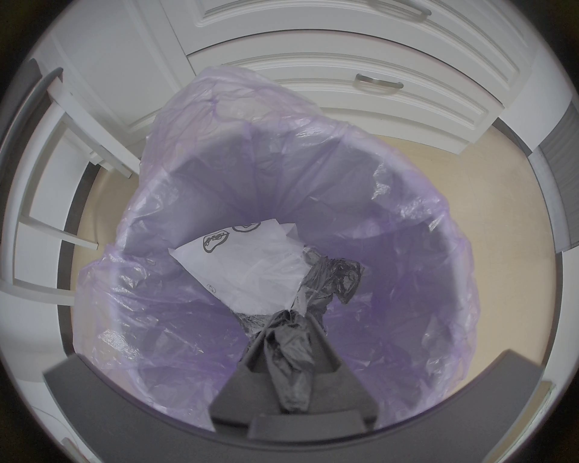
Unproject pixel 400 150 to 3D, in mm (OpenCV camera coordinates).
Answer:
(318, -235, 360)

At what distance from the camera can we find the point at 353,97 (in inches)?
10.95

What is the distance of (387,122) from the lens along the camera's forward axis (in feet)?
1.07

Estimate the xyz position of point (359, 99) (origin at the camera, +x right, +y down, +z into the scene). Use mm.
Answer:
(164, -311, 279)

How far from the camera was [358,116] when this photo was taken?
329mm

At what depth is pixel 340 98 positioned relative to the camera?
0.935ft

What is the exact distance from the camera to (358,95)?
268 mm

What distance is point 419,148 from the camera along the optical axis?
14.12 inches

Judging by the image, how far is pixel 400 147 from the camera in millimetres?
362

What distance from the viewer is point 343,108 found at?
31.3 cm

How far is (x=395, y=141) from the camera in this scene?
369 millimetres
